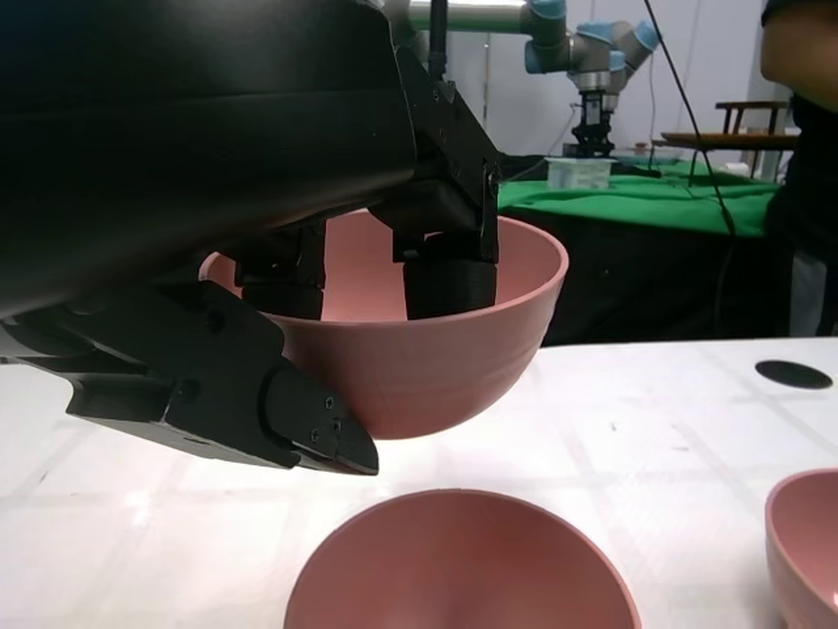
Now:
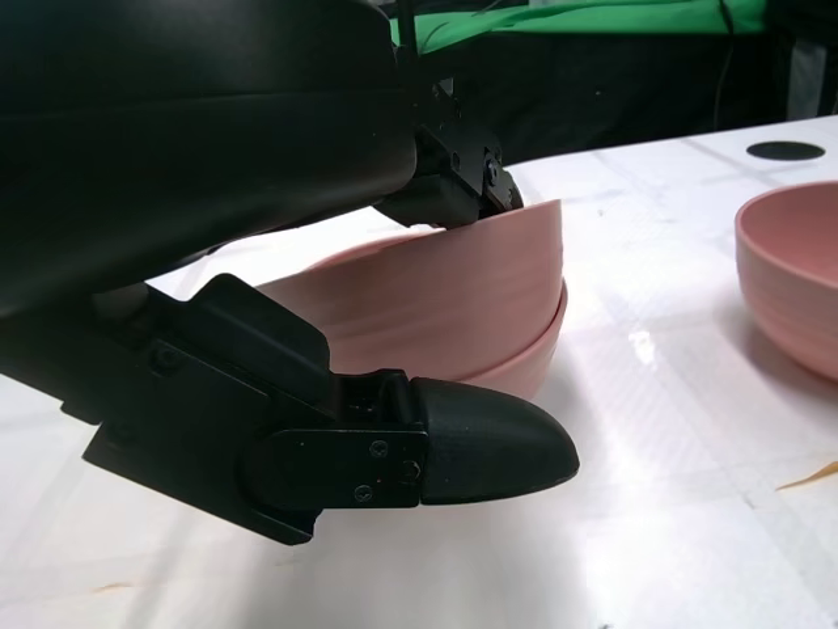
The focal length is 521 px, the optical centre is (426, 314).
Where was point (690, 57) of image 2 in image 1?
[696, 251]
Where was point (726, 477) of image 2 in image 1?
out of view
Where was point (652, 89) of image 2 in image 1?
[659, 275]
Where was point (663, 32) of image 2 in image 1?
[671, 226]
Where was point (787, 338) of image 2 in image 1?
out of view
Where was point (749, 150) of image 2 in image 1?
[758, 367]
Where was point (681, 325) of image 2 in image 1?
[704, 602]
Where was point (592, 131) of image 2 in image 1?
[600, 306]
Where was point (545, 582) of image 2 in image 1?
out of view
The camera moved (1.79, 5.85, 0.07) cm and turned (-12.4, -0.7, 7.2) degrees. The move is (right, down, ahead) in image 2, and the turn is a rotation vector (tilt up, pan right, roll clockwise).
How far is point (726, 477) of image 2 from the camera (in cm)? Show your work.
In image 1: out of view, so can't triangulate
Depth ≈ 18.5 cm
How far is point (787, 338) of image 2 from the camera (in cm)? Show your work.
In image 1: out of view, so can't triangulate
Depth ≈ 20.8 cm
